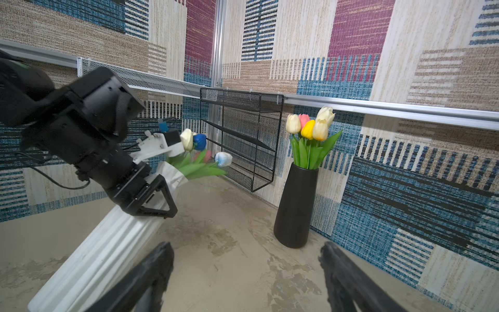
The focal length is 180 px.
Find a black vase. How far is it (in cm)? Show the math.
Location: (291, 225)
Edges: (288, 246), (302, 168)
Size in pixels = √((302 − 288)² + (246 − 168)²) = 79 px
Real size ≈ 20.9 cm
Depth = focal length × real size / size in pixels = 180 × 20.9 / 79 = 47.6 cm
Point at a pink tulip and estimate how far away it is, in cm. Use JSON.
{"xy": [304, 117], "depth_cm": 43.9}
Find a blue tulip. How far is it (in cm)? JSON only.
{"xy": [200, 138], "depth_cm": 38.3}
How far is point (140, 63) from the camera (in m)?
0.628
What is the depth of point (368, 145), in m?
0.486
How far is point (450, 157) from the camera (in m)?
0.386
